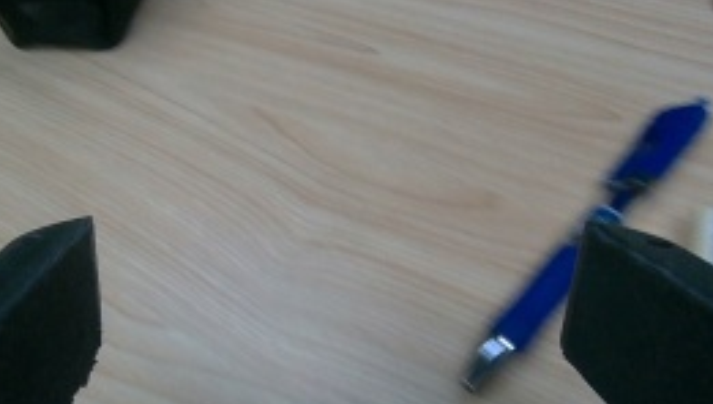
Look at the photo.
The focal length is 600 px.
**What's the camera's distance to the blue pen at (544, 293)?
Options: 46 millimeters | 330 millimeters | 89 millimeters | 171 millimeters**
171 millimeters

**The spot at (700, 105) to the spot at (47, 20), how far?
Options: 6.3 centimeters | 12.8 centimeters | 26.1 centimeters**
26.1 centimeters

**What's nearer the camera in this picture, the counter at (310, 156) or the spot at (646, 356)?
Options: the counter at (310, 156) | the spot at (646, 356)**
the spot at (646, 356)

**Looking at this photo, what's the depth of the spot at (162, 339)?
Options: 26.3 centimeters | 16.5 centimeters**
16.5 centimeters

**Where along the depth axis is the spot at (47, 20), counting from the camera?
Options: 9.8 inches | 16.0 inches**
9.8 inches

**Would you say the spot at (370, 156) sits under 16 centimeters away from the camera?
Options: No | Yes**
No

